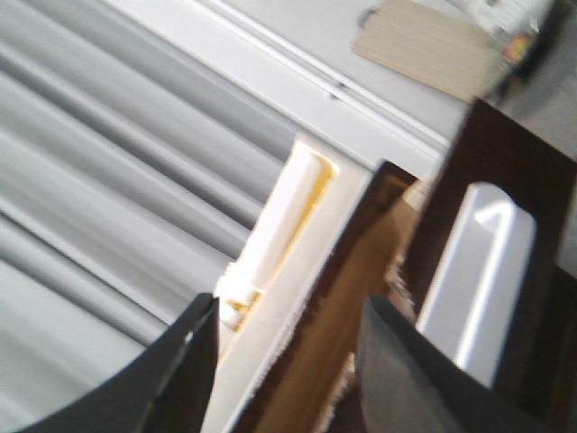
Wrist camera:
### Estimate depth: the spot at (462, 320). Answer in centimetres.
That's 20.7 cm.

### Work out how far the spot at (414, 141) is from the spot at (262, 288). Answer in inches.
33.6 in or so.

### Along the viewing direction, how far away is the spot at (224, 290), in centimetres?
I'd say 34.7 cm.

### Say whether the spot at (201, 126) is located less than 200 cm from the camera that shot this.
Yes

